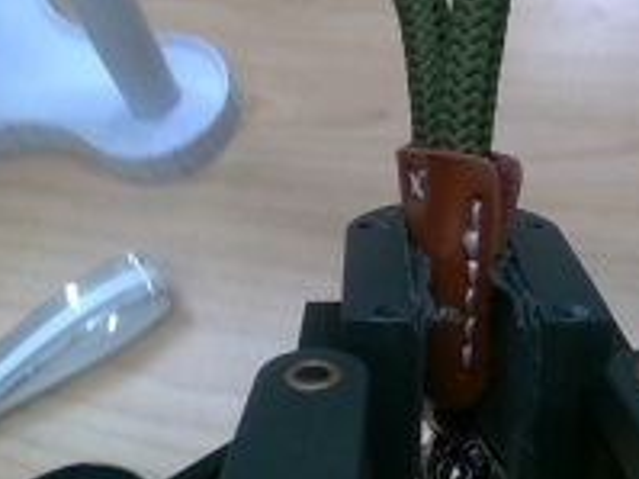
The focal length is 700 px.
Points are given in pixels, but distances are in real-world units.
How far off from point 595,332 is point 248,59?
0.766ft

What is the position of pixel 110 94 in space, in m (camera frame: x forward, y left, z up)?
(0.269, 0.077, 0.054)

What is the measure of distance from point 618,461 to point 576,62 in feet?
0.730

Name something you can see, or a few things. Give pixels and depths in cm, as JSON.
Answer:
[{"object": "silver clip", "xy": [40, 339], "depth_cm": 21.9}, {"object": "key strap", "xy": [457, 262], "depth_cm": 8.7}]

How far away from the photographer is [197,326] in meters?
0.232

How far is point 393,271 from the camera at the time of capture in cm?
8.6

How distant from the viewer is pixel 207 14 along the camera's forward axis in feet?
0.987

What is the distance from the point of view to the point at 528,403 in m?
0.077

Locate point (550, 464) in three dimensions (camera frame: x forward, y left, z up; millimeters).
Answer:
(77, -26, -26)

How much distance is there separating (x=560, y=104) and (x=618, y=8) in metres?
0.056

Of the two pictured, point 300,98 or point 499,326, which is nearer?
point 499,326

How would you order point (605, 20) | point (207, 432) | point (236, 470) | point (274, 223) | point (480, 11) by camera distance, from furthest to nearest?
1. point (605, 20)
2. point (274, 223)
3. point (207, 432)
4. point (480, 11)
5. point (236, 470)

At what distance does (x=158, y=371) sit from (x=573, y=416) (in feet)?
0.564

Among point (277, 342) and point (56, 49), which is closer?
point (277, 342)

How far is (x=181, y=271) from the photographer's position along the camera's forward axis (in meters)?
0.243

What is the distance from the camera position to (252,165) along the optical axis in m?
0.260

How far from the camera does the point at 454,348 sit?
0.087 metres

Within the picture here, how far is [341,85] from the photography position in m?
0.272
